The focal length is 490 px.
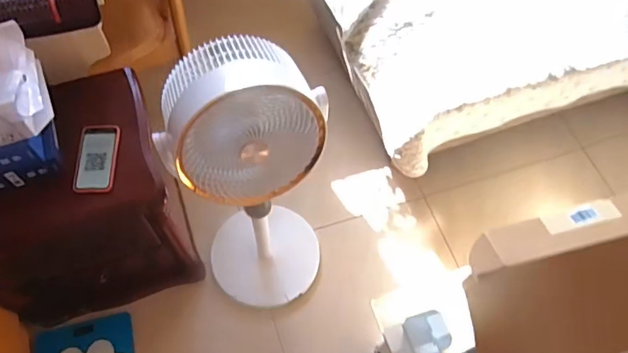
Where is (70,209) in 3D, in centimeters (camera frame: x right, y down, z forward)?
(-53.4, 7.3, 103.4)

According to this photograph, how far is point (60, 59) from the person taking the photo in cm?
103.1

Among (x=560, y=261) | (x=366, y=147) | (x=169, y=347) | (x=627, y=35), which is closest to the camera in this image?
(x=560, y=261)

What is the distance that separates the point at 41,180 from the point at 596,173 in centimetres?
154.7

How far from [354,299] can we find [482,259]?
567mm

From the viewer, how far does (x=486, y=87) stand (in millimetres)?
1371

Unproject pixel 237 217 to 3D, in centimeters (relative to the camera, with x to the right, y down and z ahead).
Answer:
(-22.5, 12.1, 141.3)

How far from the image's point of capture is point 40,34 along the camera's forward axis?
3.188ft

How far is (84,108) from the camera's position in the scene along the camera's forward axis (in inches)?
42.66

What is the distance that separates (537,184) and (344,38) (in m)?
0.75

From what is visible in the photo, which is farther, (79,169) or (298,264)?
(298,264)

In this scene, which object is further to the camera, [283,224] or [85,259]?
[283,224]

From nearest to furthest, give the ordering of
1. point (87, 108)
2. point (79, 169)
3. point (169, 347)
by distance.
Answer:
point (79, 169), point (87, 108), point (169, 347)

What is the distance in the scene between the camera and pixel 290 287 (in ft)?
4.52

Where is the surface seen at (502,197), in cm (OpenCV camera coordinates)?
(59.2, 7.0, 156.2)

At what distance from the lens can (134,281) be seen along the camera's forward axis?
125.0 centimetres

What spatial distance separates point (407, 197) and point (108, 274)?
914 mm

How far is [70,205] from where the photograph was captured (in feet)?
3.37

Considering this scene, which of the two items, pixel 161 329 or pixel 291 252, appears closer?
pixel 161 329

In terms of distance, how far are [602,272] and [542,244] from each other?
11.9 cm

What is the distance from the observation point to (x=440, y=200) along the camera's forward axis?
5.144 ft

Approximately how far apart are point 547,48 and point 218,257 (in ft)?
3.54

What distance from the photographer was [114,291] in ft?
4.11
